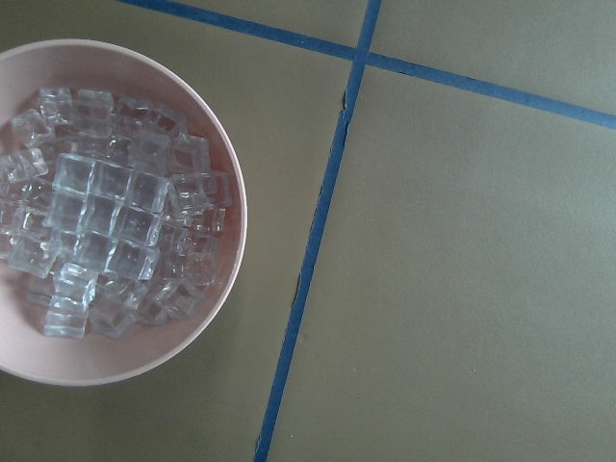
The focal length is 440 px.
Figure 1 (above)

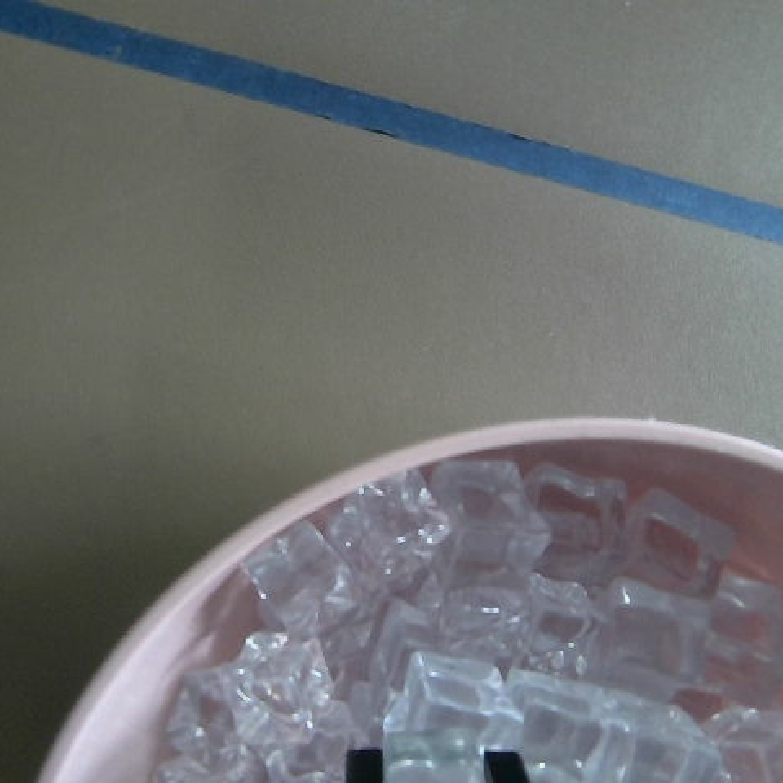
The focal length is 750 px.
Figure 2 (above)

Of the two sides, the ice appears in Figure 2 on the right.
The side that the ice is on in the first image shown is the left.
